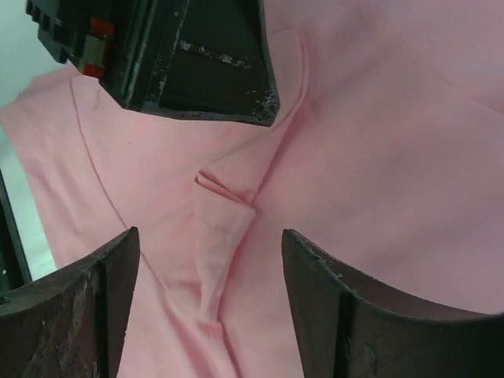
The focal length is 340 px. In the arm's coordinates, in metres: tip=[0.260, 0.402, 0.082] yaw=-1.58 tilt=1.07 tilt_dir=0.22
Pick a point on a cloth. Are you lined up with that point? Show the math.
Cloth: at (398, 164)
Where the gripper would land, going straight down: (250, 240)
Offset right in the image ≈ 0.082 m
Offset up in the image ≈ 0.038 m
Image right, in the arm's axes = (cos(yaw), sin(yaw)) = (cos(-1.58), sin(-1.58)) = (-0.009, -1.000)
Image up, in the arm's axes = (-sin(yaw), cos(yaw)) = (1.000, -0.009)
Move = offset right · image right + offset up · image up = 0.082 · (-0.009, -1.000) + 0.038 · (1.000, -0.009) = (0.037, -0.082) m
Target = tip + move = (0.260, 0.402) + (0.037, -0.082) = (0.297, 0.320) m
Distance to move = √(0.037² + (-0.082)²) = 0.090 m
Lined up (within 0.02 m)? 0.090 ≥ 0.02, so no
